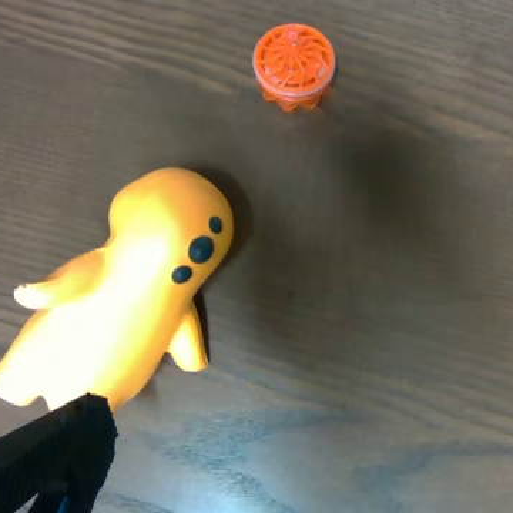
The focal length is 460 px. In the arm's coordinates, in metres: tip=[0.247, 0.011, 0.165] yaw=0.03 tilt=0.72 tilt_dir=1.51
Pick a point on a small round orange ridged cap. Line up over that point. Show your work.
Small round orange ridged cap: at (295, 52)
Spot straight below the gripper: (299, 394)
Error right in the picture: about -0.008 m
Error up in the picture: about 0.205 m
Picture right, in the arm's axes = (cos(yaw), sin(yaw)) = (cos(0.03), sin(0.03)) = (1.000, 0.030)
Picture up, in the arm's axes = (-sin(yaw), cos(yaw)) = (-0.030, 1.000)
Move = error right * picture right + error up * picture up = -0.008 * (1.000, 0.030) + 0.205 * (-0.030, 1.000) = (-0.014, 0.205) m
New position = tip + move = (0.247, 0.011) + (-0.014, 0.205) = (0.233, 0.216) m
Length of the move = sqrt((-0.014)^2 + 0.205^2) = 0.205 m
Lined up already (within 0.02 m)? 0.205 >= 0.02, so no
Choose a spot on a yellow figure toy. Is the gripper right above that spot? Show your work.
Yellow figure toy: at (114, 318)
Spot straight below the gripper: (299, 394)
Error right in the picture: about -0.087 m
Error up in the picture: about 0.035 m
Picture right, in the arm's axes = (cos(yaw), sin(yaw)) = (cos(0.03), sin(0.03)) = (1.000, 0.030)
Picture up, in the arm's axes = (-sin(yaw), cos(yaw)) = (-0.030, 1.000)
Move = error right * picture right + error up * picture up = -0.087 * (1.000, 0.030) + 0.035 * (-0.030, 1.000) = (-0.088, 0.032) m
New position = tip + move = (0.247, 0.011) + (-0.088, 0.032) = (0.159, 0.043) m
Length of the move = sqrt((-0.088)^2 + 0.032^2) = 0.094 m
Lined up (within 0.02 m)? 0.094 >= 0.02, so no
